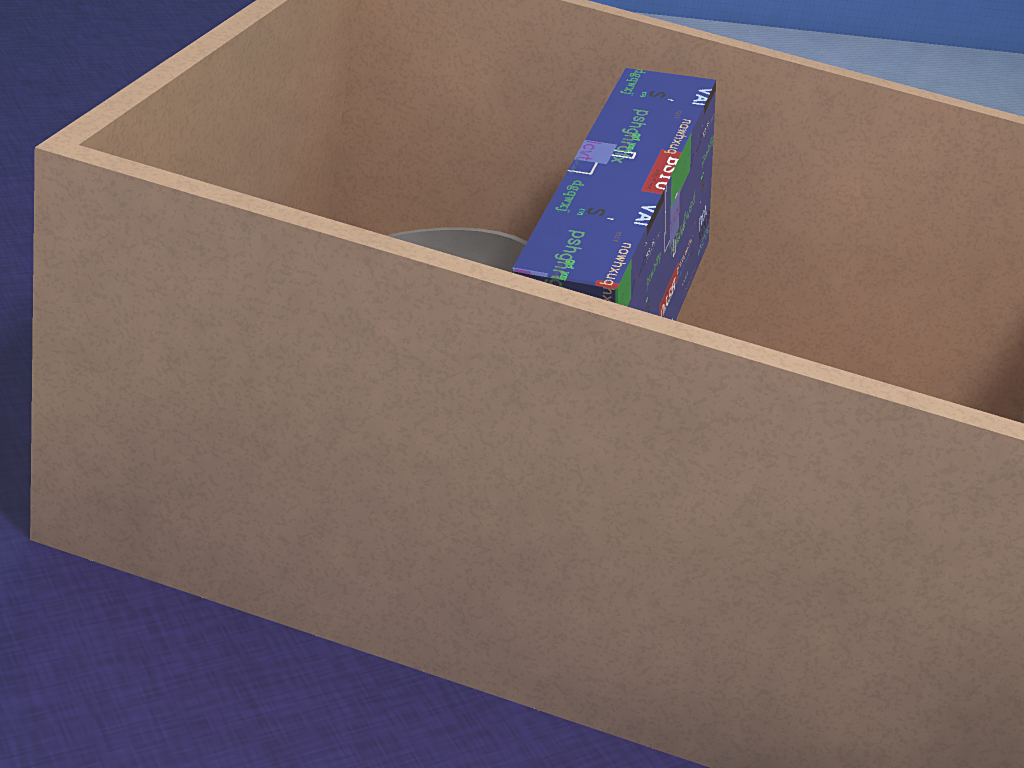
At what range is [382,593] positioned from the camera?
22.32 inches

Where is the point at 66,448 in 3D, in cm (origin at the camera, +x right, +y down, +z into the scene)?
(-16.7, 2.4, 57.4)

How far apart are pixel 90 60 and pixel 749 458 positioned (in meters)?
0.659

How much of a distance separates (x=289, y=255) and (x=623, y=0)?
3.536 metres

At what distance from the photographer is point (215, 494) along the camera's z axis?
0.565 metres

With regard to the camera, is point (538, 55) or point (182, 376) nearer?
point (182, 376)

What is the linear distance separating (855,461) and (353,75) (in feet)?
1.318

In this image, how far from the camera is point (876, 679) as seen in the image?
0.526 metres

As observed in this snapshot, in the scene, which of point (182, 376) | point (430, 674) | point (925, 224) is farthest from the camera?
point (925, 224)

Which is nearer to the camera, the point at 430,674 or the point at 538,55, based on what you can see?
the point at 430,674

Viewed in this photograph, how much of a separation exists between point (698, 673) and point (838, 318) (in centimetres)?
29.1

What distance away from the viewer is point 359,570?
0.565 meters

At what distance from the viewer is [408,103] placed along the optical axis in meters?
0.787

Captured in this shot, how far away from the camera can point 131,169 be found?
1.679 ft

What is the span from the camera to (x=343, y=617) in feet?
1.896

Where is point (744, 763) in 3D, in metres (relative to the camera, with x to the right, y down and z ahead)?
(0.085, 0.139, 0.560)

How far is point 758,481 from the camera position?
1.640ft

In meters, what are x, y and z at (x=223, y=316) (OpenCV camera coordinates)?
(-0.099, -0.023, 0.525)

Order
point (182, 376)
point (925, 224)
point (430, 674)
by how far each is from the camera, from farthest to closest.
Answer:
1. point (925, 224)
2. point (430, 674)
3. point (182, 376)

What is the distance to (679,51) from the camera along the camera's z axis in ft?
2.414

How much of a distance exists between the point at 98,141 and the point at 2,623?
18.0 centimetres

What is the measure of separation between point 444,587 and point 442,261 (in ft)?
0.424
